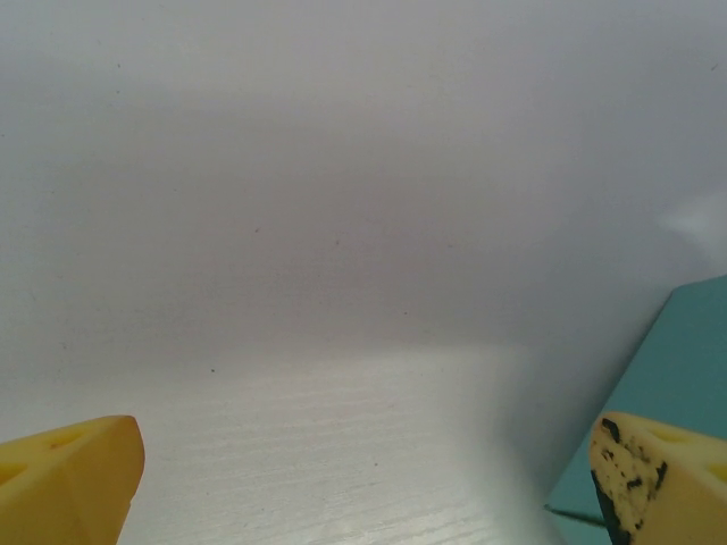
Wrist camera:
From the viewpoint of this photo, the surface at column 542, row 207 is 202 mm away.
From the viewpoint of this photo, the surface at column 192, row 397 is 141 mm away.
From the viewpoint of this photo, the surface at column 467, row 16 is 197 mm away.
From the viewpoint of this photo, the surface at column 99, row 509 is 81 mm away.
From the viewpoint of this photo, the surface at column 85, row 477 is 78 mm away.
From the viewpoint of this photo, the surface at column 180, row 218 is 145 mm away.
